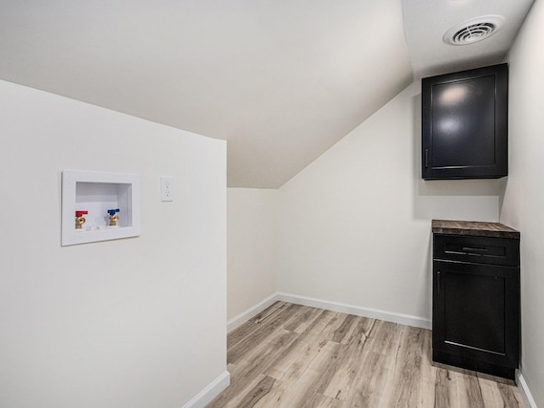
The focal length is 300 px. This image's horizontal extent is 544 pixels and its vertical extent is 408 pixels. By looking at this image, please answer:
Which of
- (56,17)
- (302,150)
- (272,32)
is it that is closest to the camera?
(56,17)

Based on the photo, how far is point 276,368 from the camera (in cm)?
206

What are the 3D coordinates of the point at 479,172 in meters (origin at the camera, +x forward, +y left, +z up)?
(2.11, -1.49, 0.23)

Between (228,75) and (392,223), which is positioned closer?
(228,75)

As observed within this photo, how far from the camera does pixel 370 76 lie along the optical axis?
2.13 meters

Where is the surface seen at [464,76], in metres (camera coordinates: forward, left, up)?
(2.13, -1.39, 0.92)

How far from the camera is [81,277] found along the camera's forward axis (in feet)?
3.69

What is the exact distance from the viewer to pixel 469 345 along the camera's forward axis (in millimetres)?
1937

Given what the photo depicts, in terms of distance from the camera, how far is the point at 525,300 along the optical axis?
1716 millimetres

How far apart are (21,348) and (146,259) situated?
1.66 feet

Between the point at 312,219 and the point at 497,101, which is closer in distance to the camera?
the point at 497,101

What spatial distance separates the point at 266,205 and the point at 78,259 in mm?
2175

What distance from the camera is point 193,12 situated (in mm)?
1048

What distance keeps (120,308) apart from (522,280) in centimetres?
220

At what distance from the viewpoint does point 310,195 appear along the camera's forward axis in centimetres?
317

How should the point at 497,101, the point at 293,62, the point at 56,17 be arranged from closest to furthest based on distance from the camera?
the point at 56,17 < the point at 293,62 < the point at 497,101

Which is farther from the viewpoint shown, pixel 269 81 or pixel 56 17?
pixel 269 81

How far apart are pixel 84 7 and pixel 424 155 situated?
227 centimetres

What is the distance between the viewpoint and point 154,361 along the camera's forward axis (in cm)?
141

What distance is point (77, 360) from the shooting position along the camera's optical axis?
3.66ft

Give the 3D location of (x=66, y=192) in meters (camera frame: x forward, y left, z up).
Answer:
(1.06, 0.72, 0.04)

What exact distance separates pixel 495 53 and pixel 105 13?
238 cm

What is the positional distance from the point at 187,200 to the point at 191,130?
37 centimetres
